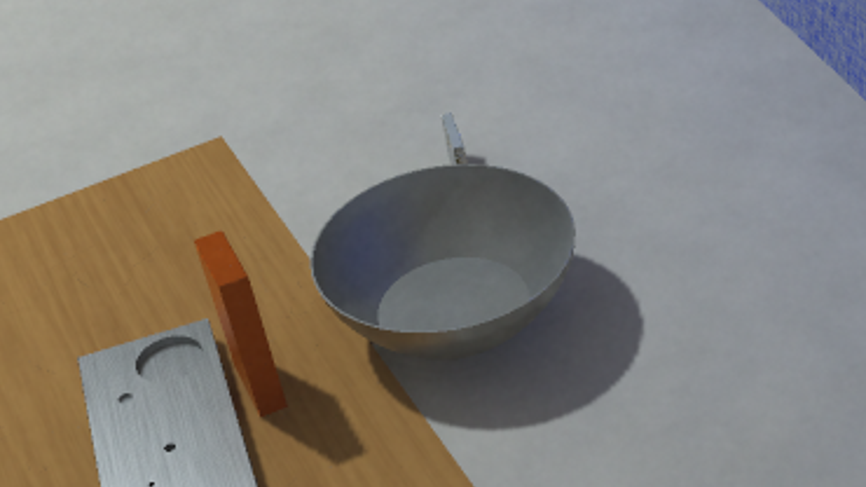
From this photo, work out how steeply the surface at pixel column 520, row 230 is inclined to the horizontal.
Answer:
53°.
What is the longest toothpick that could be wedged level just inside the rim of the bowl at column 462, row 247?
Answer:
18.4 cm.
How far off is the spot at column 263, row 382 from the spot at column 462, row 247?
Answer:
20.0 cm.
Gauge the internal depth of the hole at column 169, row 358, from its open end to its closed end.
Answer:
0.7 cm.
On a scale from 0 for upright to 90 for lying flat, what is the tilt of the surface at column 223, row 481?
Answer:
90°.
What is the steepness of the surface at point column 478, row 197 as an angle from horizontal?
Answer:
61°.
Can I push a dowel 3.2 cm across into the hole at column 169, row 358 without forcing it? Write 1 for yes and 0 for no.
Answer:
1
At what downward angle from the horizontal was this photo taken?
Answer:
37°.
